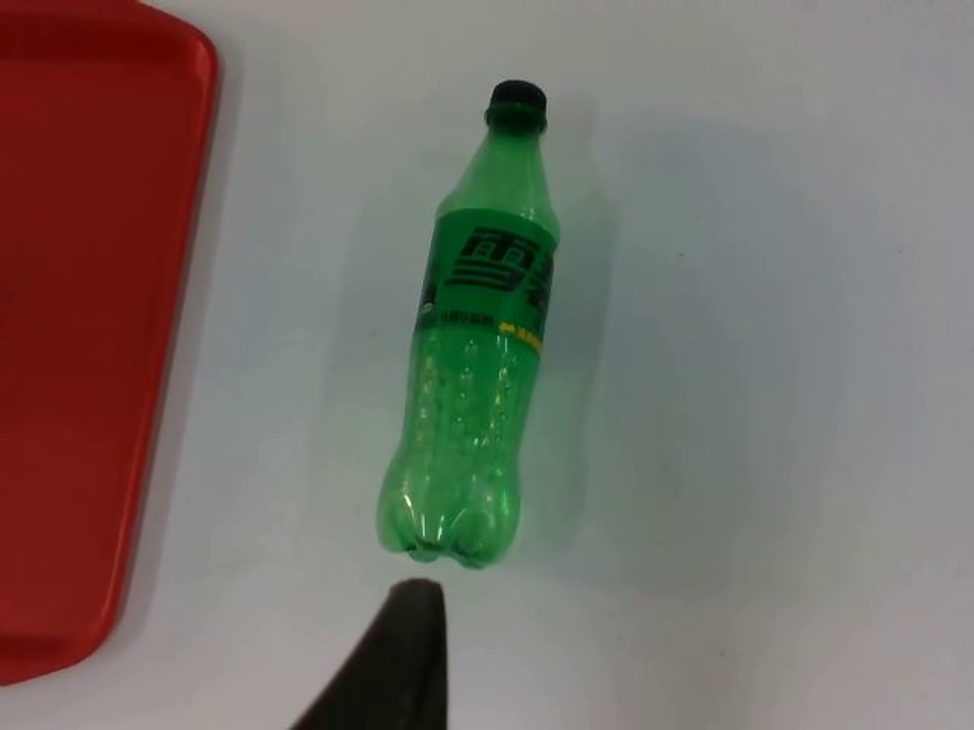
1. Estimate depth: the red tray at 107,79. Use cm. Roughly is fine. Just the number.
53
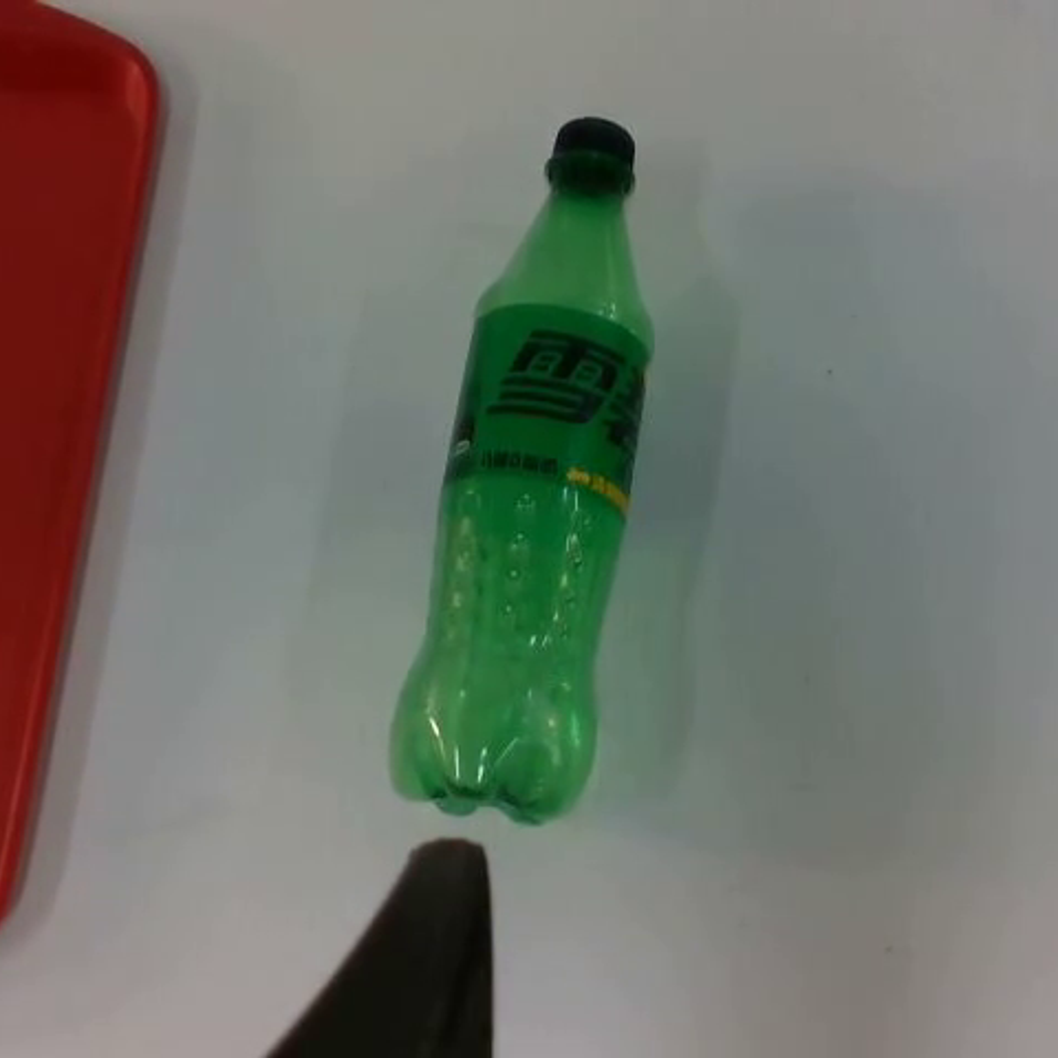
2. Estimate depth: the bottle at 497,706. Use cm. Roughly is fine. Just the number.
39
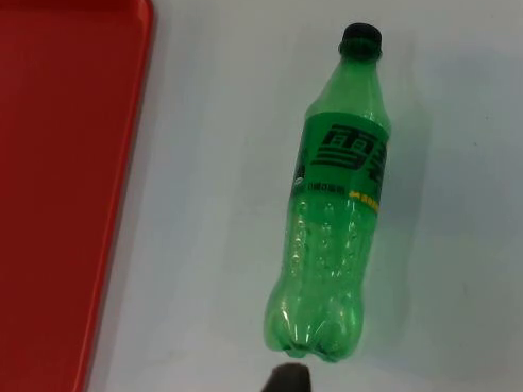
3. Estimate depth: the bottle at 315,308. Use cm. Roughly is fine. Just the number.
40
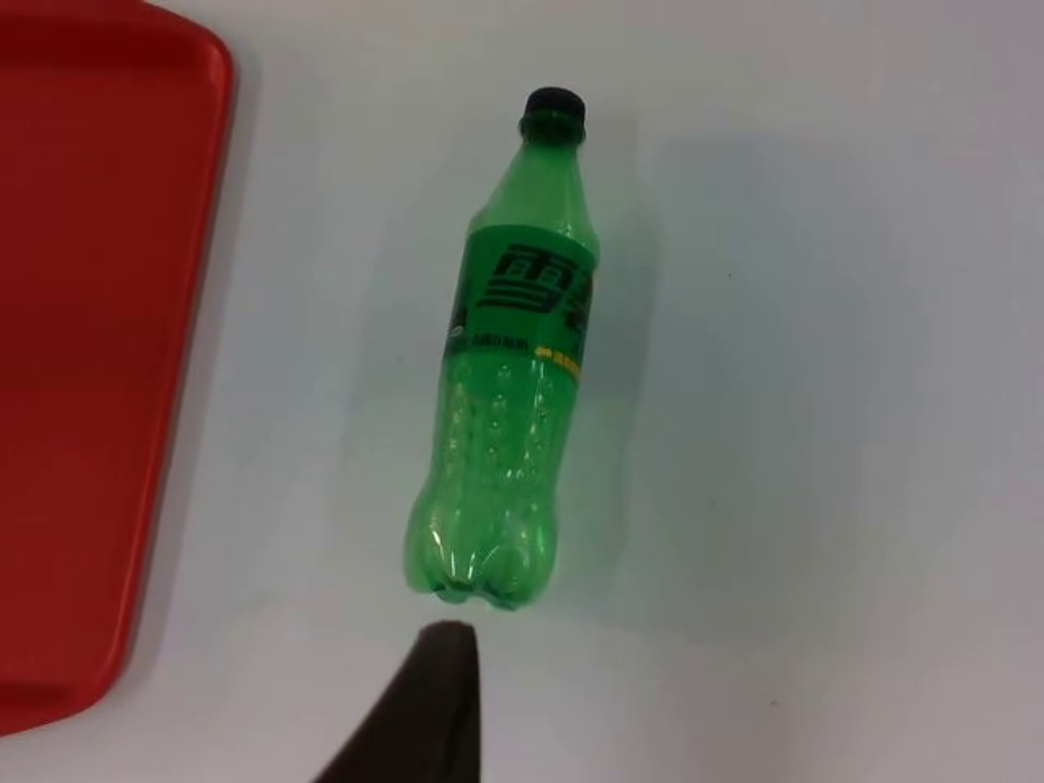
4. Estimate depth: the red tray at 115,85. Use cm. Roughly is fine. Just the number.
54
